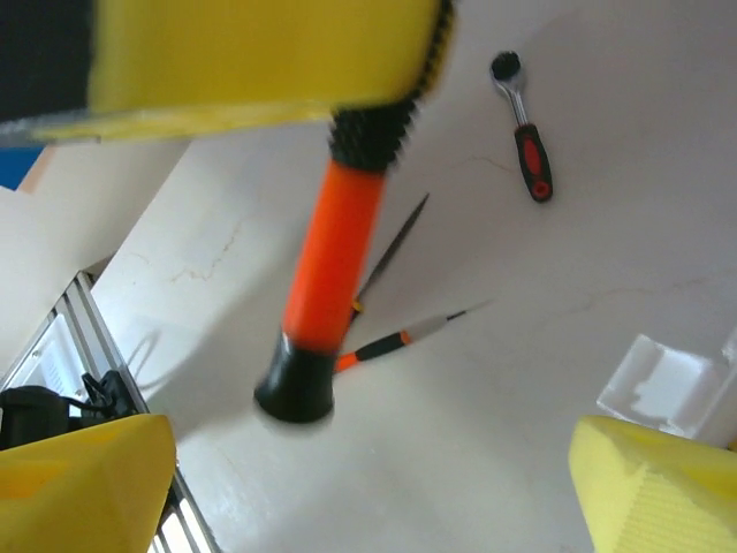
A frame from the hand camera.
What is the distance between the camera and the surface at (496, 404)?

Somewhere near 31.3 cm.

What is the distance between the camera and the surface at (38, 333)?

Somewhere near 69.0 cm.

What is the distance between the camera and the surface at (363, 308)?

Somewhere near 39.6 cm.

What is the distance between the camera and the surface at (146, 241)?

Somewhere near 61.7 cm.

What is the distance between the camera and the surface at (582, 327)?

Somewhere near 30.1 cm.

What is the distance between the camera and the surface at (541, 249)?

Somewhere near 33.2 cm.

